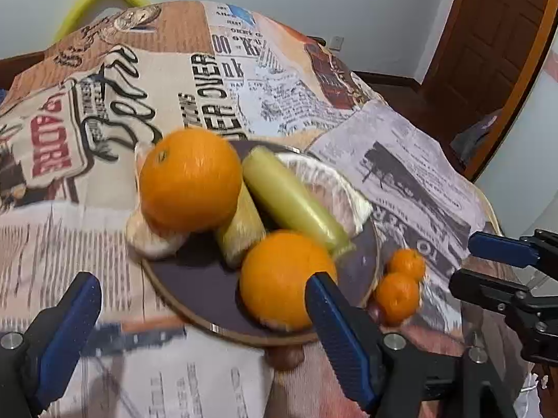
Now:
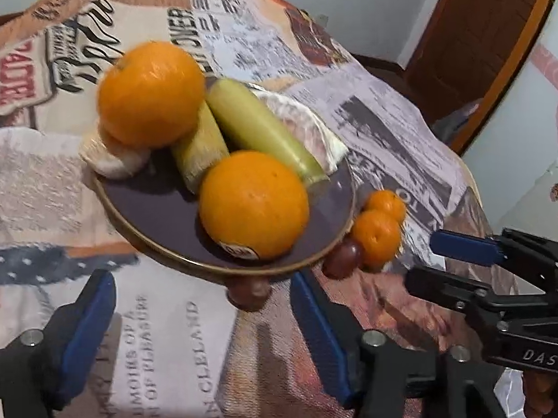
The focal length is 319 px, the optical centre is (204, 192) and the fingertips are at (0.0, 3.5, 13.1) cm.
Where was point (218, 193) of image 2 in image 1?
[257, 277]
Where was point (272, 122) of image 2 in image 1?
[303, 194]
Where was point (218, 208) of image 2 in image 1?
[258, 291]
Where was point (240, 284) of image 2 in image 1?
[277, 353]
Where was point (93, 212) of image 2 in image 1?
[141, 289]
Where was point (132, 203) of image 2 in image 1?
[178, 279]
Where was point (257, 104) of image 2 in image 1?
[289, 175]
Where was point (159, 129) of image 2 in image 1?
[200, 218]
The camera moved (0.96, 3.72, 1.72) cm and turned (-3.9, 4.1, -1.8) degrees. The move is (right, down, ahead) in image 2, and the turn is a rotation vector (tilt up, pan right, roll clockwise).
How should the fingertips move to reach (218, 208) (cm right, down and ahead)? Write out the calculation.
In image 1: (258, 291)
Lens distortion: too large to triangulate
Depth ≈ 16.0 cm
Right of the camera = (x - centre x) * depth / focal length = (218 - 204) * 16.0 / 319 = 0.7 cm
Down from the camera = (y - centre y) * depth / focal length = (208 - 192) * 16.0 / 319 = 0.8 cm
Offset = (right, down, depth) - fingertips = (0.7, 0.8, 16.0) - (0.0, 3.5, 13.1) = (0.7, -2.7, 2.9) cm
Between the fingers? no
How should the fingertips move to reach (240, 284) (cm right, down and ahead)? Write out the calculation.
In image 1: (277, 353)
Lens distortion: too large to triangulate
Depth ≈ 16.1 cm
Right of the camera ≈ 1.9 cm
Down from the camera ≈ 4.8 cm
Offset = (right, down, depth) - fingertips = (1.9, 4.8, 16.1) - (0.0, 3.5, 13.1) = (1.9, 1.3, 3.0) cm
Between the fingers? no
